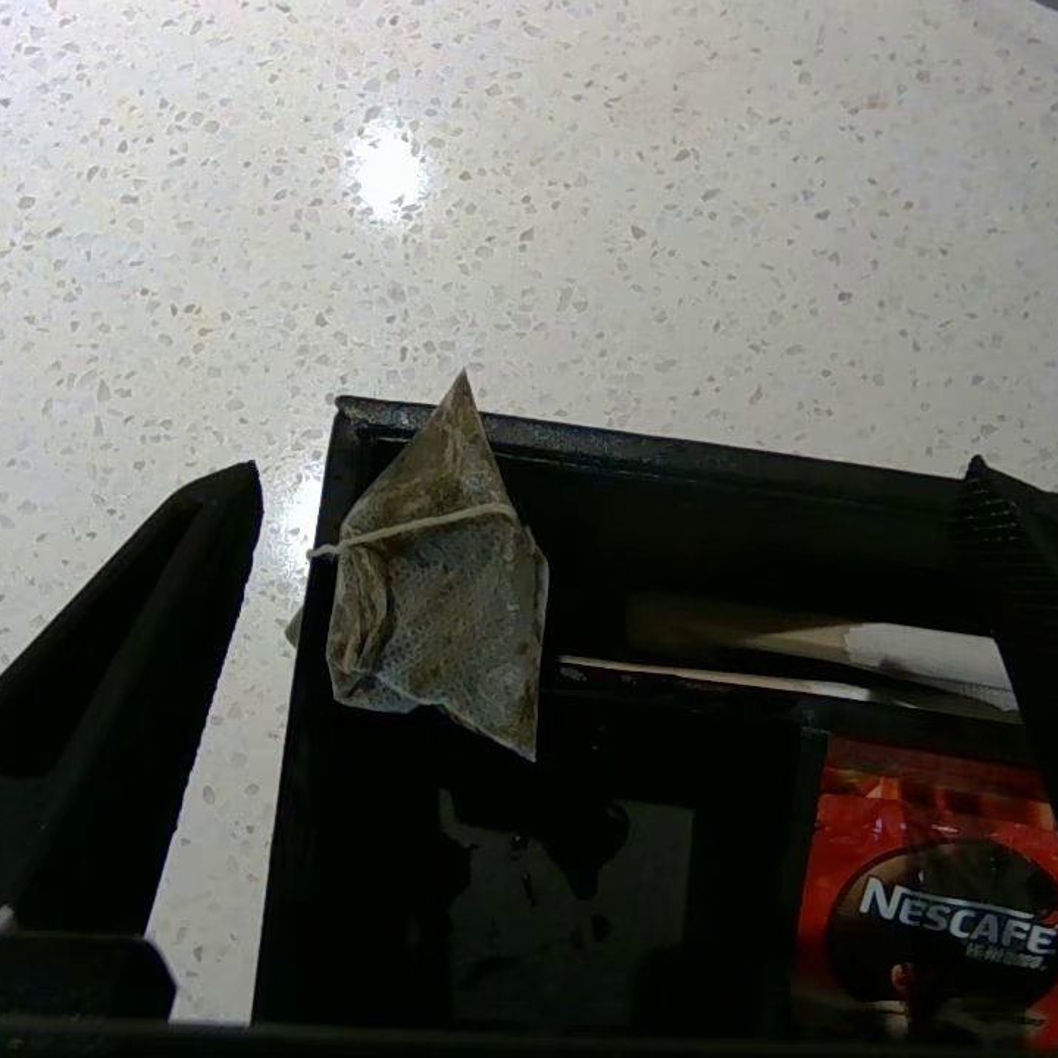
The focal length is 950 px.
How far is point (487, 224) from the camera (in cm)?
26.0
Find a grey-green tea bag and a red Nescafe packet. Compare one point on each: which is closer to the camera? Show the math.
Grey-green tea bag: at (437, 594), depth: about 13.3 cm
Red Nescafe packet: at (944, 913), depth: about 17.5 cm
Compare the depths: 13.3 < 17.5
Answer: grey-green tea bag
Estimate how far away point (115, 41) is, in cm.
26.6
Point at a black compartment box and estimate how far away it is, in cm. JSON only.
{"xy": [710, 472], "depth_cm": 15.3}
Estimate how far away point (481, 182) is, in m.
0.263
